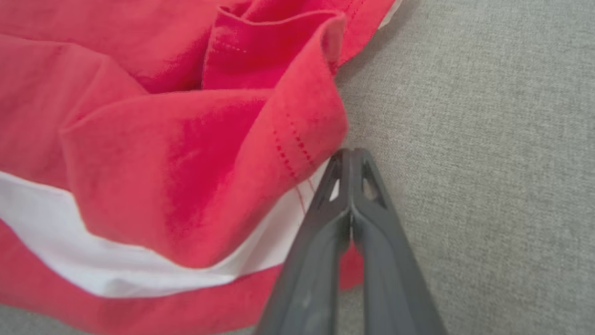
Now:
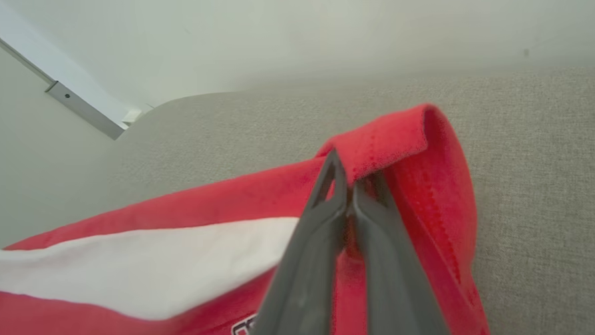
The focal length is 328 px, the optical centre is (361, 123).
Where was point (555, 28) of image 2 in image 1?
out of view
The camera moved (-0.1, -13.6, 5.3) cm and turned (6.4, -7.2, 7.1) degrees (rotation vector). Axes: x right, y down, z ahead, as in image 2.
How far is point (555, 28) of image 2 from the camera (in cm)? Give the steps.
Same point in image 1: out of view, so can't triangulate
Depth ≈ 31.8 cm
